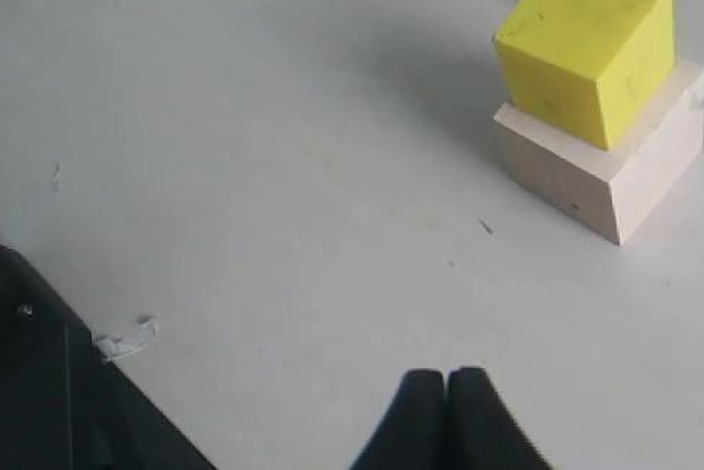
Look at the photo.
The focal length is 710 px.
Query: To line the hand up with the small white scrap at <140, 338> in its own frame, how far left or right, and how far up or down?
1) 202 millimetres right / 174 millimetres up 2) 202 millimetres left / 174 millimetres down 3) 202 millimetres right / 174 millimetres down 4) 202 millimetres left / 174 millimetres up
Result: 2
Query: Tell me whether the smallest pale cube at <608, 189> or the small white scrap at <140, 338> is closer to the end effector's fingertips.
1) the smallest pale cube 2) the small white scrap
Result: 1
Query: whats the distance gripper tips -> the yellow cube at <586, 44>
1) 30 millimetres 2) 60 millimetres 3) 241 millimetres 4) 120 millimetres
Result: 3
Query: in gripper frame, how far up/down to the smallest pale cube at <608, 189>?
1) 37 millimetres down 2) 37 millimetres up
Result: 1
